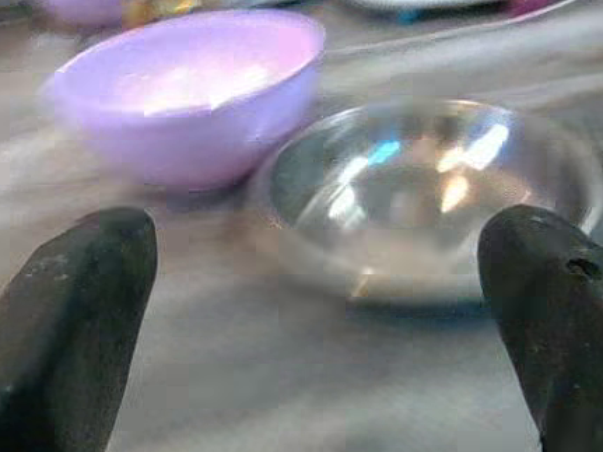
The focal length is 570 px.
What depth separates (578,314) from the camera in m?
0.072

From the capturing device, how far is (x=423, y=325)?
20.4 centimetres

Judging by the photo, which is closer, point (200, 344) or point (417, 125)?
point (200, 344)

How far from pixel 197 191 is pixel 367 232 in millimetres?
93

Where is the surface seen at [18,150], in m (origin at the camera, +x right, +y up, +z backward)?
(-0.183, 0.049, -0.358)

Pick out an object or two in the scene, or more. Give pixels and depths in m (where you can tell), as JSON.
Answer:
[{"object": "lilac bowl", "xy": [189, 97]}, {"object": "steel bowl", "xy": [433, 186], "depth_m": 0.262}]

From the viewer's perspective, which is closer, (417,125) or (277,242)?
(277,242)

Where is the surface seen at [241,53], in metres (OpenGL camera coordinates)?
(-0.036, 0.102, -0.331)

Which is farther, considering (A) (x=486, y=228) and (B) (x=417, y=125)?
(B) (x=417, y=125)

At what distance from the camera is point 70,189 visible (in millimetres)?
309

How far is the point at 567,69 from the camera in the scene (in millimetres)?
370

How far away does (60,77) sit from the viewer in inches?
11.02

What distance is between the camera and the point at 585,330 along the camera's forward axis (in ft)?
0.232

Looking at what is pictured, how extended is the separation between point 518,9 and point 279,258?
13.51 inches

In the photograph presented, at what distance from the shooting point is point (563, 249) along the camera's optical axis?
0.080 meters

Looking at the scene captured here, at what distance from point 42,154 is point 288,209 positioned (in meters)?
0.193

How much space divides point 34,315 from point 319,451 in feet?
0.414

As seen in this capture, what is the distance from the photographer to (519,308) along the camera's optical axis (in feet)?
0.287
